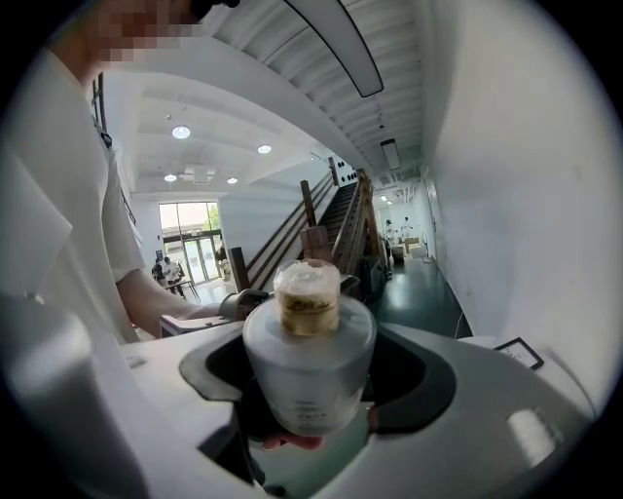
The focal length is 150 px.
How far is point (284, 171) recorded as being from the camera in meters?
3.127

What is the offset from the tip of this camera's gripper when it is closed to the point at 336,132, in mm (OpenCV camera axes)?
(320, -1488, 1422)

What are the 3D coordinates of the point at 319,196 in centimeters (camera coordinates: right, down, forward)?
(25.7, -151.3, 414.2)

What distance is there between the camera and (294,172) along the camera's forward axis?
3420 millimetres

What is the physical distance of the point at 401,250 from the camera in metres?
4.146

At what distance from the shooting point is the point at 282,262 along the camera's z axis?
2.654 metres

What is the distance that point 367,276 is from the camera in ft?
7.182

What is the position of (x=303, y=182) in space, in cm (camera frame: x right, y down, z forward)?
(-19.4, -165.3, 352.3)

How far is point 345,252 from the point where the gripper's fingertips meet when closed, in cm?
149.3

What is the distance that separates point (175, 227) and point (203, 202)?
2039 mm

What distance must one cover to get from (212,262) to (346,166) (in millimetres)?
8823

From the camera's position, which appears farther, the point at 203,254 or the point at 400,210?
the point at 203,254

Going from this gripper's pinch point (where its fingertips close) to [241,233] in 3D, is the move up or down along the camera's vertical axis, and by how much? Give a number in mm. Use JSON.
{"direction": "up", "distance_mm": 283}

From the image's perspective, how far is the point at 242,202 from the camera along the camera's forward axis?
2202 millimetres

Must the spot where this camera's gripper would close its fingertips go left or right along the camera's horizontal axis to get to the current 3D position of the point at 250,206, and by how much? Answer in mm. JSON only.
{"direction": "left", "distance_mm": 1000}

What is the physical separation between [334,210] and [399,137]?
2324mm

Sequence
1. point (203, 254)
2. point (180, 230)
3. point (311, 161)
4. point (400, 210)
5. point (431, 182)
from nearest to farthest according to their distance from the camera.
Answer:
point (431, 182) → point (311, 161) → point (400, 210) → point (180, 230) → point (203, 254)

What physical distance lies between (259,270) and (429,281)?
314.9 centimetres

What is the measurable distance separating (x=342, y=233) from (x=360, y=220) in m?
0.949

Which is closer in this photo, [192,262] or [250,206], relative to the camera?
[250,206]

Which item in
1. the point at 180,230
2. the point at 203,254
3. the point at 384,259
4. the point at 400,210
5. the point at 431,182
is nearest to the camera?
the point at 431,182

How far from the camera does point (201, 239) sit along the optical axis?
283.61 inches

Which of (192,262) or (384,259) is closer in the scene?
(384,259)

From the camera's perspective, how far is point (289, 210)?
3.086 meters

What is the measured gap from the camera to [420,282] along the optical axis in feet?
8.178

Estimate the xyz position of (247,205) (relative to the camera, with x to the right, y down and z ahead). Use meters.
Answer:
(-1.043, -0.714, 2.273)

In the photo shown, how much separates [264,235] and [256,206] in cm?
52.8
